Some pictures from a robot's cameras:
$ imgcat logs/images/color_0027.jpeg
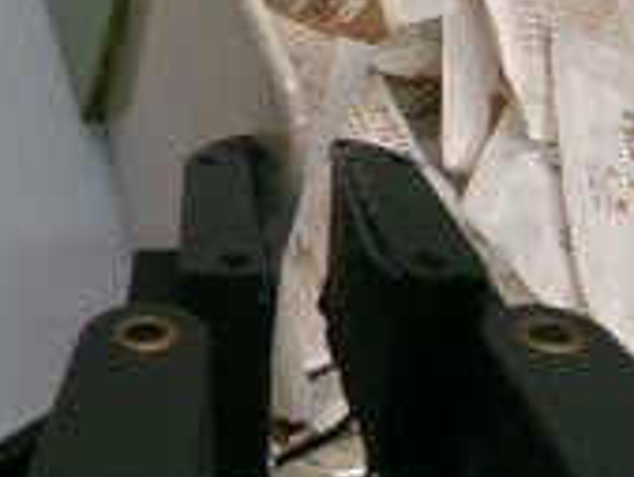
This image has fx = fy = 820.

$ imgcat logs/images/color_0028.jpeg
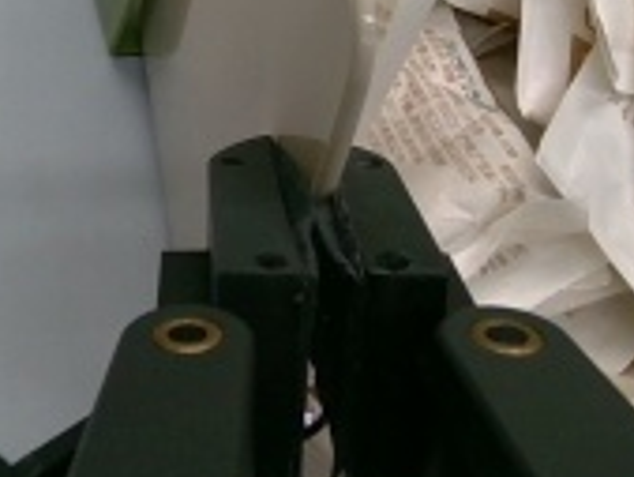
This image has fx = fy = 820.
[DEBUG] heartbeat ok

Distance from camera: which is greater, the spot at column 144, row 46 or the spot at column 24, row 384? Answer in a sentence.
The spot at column 144, row 46 is the farther one.
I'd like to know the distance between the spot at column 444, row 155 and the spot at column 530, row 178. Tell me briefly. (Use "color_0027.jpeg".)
Approximately 17 mm.
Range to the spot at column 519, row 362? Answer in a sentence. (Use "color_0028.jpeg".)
That's 73 mm.
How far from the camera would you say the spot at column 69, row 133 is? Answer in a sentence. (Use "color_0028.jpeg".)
It's roughly 197 mm from the lens.
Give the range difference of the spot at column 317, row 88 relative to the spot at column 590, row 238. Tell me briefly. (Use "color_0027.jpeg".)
-38 mm.
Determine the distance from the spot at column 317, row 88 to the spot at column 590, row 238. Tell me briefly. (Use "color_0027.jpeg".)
approx 68 mm
